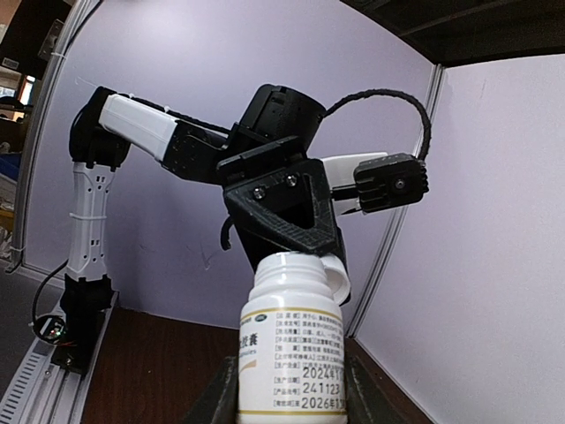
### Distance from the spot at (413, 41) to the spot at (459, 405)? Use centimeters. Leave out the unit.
363.1

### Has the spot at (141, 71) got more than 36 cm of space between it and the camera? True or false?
true

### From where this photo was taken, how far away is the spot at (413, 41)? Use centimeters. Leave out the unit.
294.6

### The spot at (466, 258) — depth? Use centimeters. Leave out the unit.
64.0

